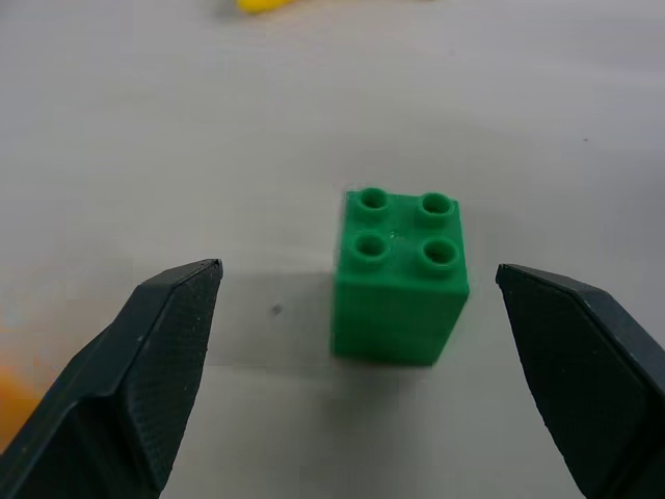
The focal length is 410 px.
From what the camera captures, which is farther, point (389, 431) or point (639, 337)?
point (389, 431)

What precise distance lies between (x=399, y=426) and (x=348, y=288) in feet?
0.135

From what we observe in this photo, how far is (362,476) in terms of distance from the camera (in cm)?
10.0

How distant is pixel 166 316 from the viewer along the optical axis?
6.8cm

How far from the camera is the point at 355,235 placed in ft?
0.340

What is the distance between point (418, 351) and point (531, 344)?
0.037 m

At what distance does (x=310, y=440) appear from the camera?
0.106 metres

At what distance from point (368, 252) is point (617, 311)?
5.4cm

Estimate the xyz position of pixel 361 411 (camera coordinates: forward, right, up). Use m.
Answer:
(0.112, 0.008, -0.044)

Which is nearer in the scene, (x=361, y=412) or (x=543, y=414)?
(x=543, y=414)

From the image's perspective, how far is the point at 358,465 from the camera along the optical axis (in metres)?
0.102

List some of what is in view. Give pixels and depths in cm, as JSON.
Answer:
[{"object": "green cube", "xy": [400, 274], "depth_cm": 9.9}]

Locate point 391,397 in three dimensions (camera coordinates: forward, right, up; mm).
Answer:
(114, 16, -41)

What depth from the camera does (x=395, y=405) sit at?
11.2 cm

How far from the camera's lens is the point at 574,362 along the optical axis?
71mm

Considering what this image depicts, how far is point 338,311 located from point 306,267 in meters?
0.038

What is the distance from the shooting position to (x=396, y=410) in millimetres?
111

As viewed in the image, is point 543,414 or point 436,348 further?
point 436,348
